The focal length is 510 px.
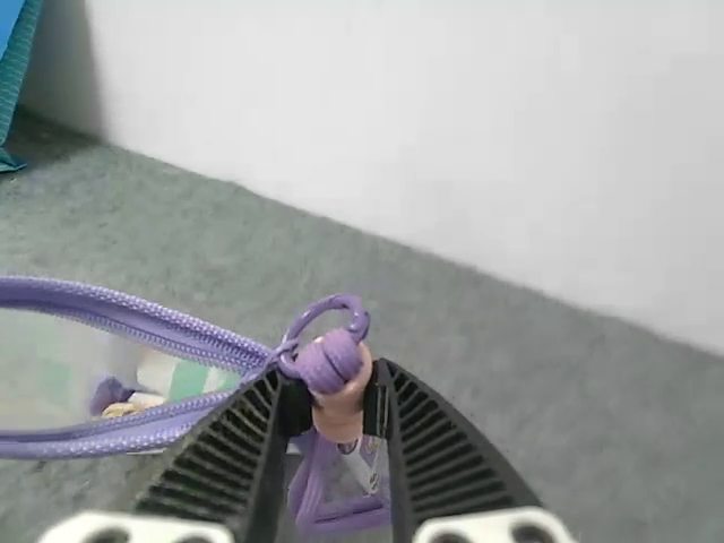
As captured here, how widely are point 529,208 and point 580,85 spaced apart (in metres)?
0.108

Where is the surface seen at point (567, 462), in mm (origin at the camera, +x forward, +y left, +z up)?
(345, -131, -128)

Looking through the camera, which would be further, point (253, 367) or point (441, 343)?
point (441, 343)

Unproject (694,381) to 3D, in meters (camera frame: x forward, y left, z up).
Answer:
(0.423, -0.266, -0.091)

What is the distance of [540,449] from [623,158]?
0.754 ft

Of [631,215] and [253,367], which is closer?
[253,367]

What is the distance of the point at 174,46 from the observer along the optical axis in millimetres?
490

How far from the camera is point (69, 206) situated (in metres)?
0.485

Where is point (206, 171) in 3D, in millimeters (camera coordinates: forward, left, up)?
(561, 183, 111)

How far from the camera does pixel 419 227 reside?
0.501m

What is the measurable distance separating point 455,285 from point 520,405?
0.135m

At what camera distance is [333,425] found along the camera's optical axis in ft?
0.420

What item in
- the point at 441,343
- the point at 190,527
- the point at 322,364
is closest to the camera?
the point at 190,527

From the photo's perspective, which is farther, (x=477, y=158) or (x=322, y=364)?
(x=477, y=158)

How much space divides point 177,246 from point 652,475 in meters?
0.416

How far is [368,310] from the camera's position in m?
0.432

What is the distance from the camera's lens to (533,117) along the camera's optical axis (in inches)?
15.95

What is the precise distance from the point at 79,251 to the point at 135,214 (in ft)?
0.225

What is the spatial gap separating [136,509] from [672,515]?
0.359 m

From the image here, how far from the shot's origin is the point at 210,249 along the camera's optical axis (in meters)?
0.465

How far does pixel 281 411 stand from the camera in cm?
11.0

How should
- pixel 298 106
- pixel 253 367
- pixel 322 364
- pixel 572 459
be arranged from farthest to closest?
pixel 298 106
pixel 572 459
pixel 253 367
pixel 322 364

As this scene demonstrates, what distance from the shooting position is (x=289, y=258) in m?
0.471
